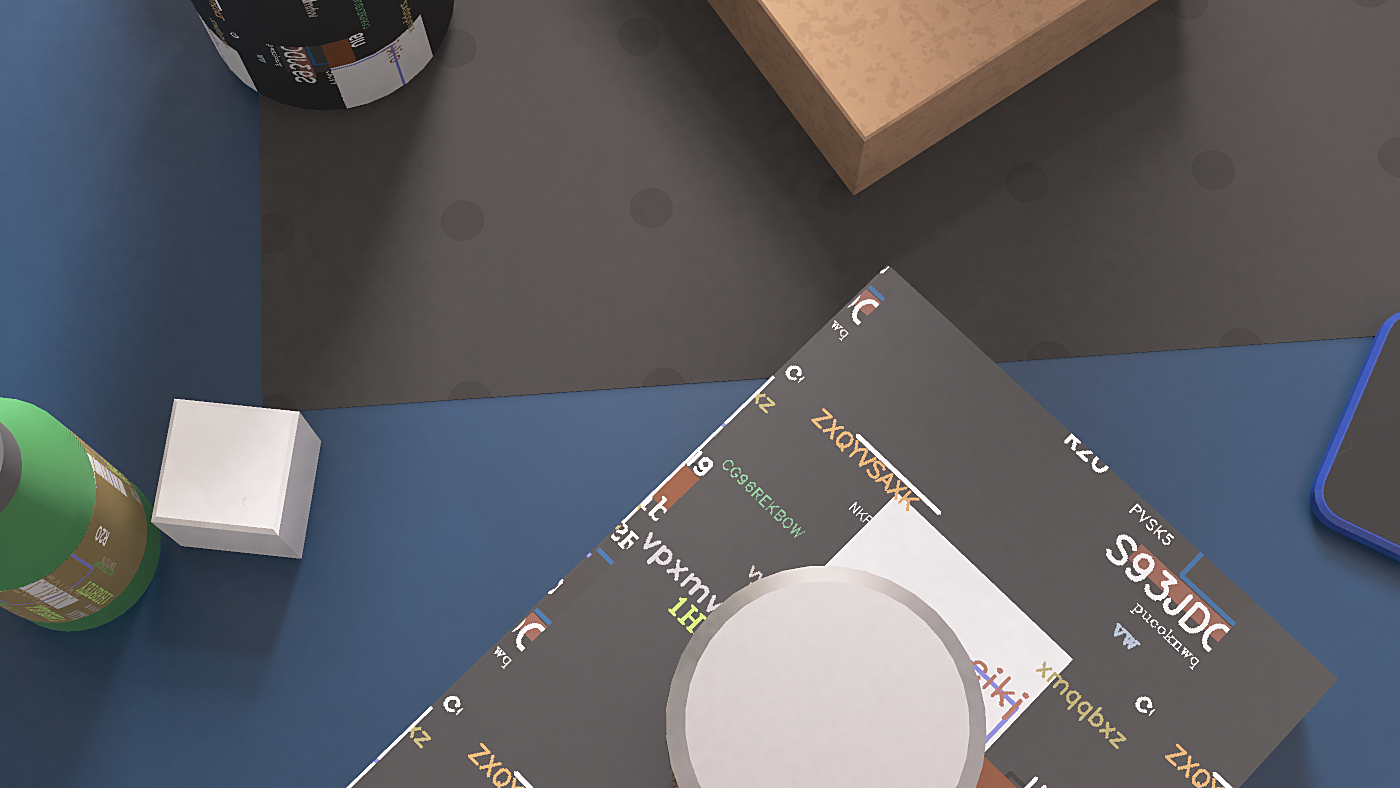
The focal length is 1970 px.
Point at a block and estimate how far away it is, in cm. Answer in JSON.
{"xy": [237, 478], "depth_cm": 53.2}
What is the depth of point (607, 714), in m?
0.522
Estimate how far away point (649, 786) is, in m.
0.517
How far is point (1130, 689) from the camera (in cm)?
52.4
